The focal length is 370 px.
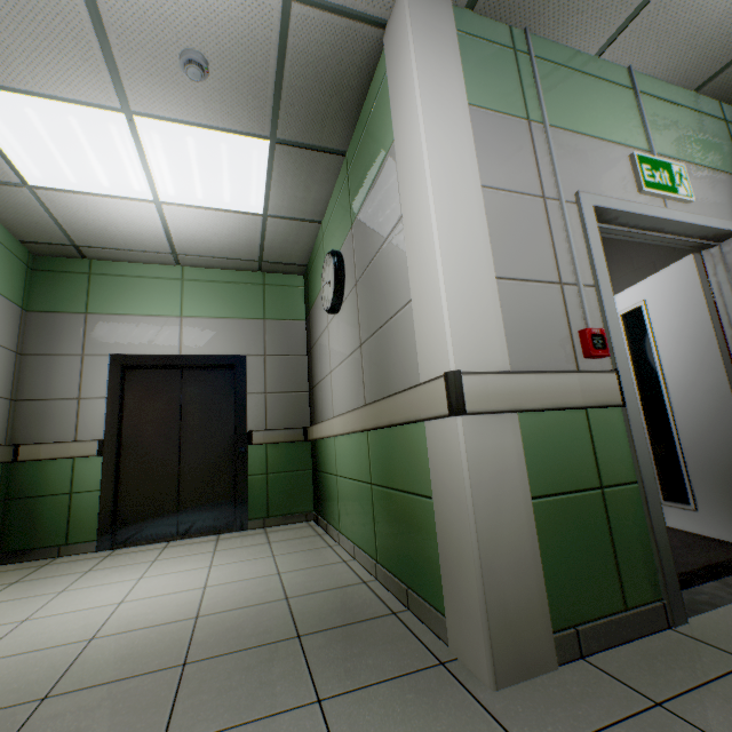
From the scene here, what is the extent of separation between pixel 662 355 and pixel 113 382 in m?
5.45

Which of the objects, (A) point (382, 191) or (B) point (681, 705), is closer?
(B) point (681, 705)

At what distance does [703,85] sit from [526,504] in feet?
11.4

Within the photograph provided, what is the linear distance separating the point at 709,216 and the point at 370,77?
2438 mm

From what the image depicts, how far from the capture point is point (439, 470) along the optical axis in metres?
1.62

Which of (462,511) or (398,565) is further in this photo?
(398,565)

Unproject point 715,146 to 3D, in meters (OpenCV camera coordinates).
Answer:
(2.57, -1.61, 2.69)

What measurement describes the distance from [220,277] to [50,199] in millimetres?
1804

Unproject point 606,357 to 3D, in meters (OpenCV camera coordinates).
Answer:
(1.23, -0.04, 1.87)

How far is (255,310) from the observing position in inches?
193

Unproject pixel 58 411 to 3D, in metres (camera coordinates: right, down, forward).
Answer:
(-3.33, 0.49, 3.97)

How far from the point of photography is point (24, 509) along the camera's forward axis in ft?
12.2

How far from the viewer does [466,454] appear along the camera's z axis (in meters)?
1.46

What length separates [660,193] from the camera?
2.28 meters

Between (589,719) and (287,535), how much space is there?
318 cm

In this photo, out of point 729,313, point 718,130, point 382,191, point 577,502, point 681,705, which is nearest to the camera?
point 681,705

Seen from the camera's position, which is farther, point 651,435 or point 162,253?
point 162,253

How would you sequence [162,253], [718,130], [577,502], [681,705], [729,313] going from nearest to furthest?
[681,705] → [577,502] → [729,313] → [718,130] → [162,253]

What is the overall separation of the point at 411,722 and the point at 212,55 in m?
3.42

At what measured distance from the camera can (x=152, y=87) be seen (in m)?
2.42

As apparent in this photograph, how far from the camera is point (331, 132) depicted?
2.87 m

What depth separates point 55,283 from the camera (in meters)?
4.23

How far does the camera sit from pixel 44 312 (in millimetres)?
4129
